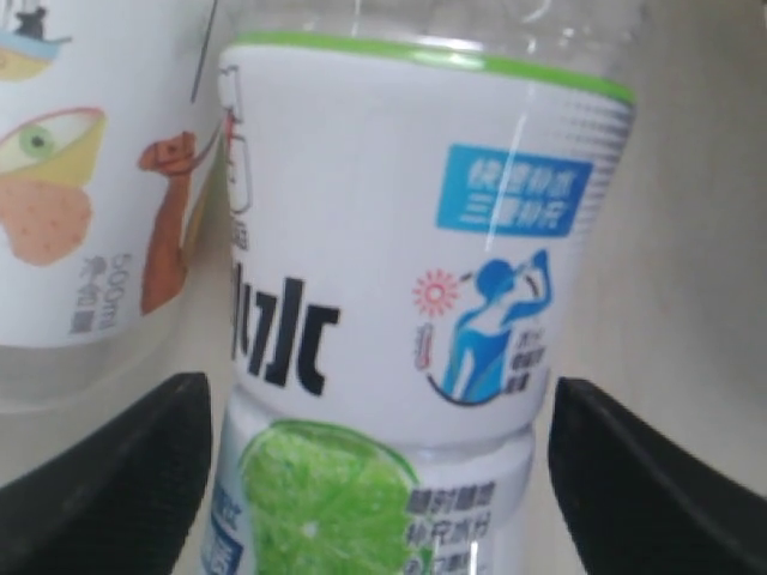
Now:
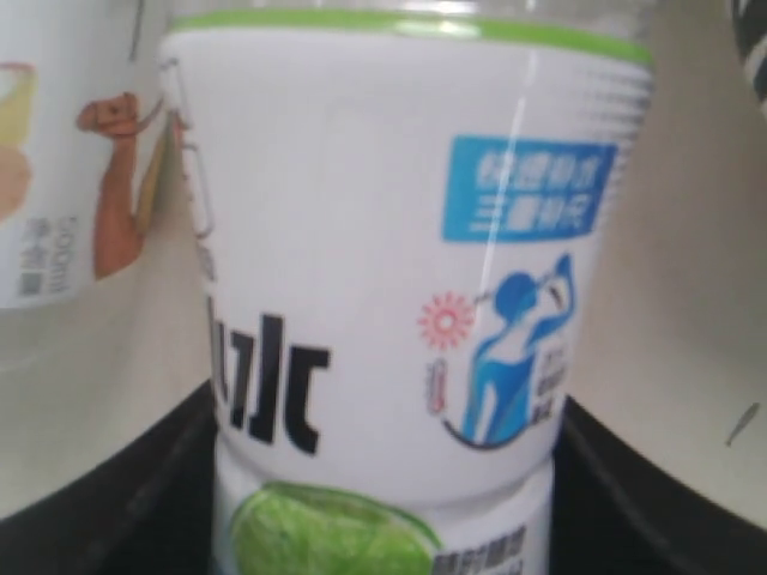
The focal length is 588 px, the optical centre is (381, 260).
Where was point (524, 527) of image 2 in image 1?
moved
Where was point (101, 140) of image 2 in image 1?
[158, 178]
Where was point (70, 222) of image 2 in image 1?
[124, 259]
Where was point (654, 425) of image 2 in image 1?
hidden
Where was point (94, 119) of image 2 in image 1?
[154, 158]
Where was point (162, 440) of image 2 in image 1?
on the gripper
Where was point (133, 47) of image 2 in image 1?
[195, 89]
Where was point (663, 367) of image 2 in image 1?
[699, 416]
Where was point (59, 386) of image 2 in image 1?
[87, 411]
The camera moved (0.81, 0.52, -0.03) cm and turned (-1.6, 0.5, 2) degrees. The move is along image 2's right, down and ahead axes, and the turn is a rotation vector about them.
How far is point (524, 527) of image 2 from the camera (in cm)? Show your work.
Same point in image 1: it moved, so can't triangulate
Depth by eye ≈ 8.0 cm
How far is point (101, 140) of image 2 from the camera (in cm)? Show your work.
Same point in image 1: (158, 178)
Lens distortion: small
Corrected for the turn = (158, 178) rotated by (1.6, -0.5, -2) degrees = (148, 169)
Disparity in x = 148 - 101 = 47 px
Pixels from centre = 148 - 381 = -233 px
Depth = (focal length * move right - pixels from centre * move ahead) / disparity = (588 * 0.81 - (-233) * (-0.03)) / 47 = (476.28 - 6.99) / 47 = 469.29 / 47 = 10.0 cm
